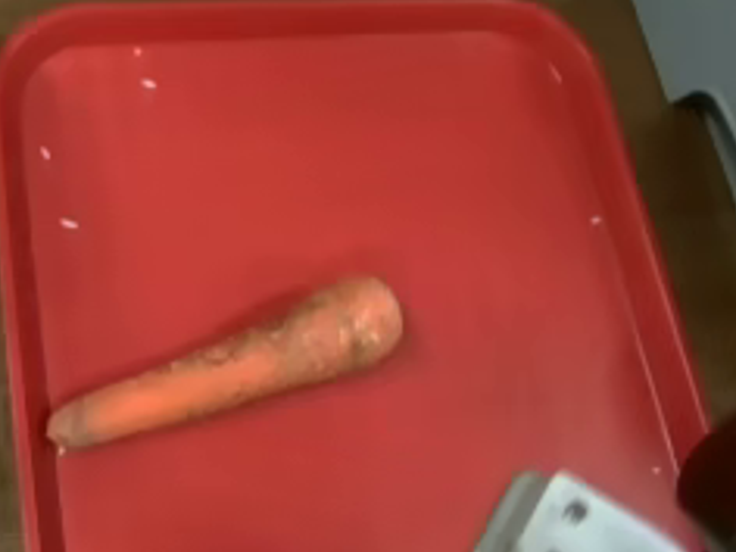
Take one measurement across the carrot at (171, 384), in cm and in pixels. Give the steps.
True size ≈ 14.6 cm
Edges: (46, 427), (401, 308)
Apparent size = √((401 - 46)² + (427 - 308)²) = 374 px
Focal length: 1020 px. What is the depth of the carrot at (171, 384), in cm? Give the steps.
Distance from the camera = focal length × true size / apparent size = 1020 × 14.6 / 374 = 39.8 cm
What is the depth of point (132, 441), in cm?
40.0
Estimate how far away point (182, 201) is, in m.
0.443
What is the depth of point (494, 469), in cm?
43.1
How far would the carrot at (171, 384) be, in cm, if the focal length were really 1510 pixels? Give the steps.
Distance from the camera = focal length × true size / apparent size = 1510 × 14.6 / 374 = 58.9 cm
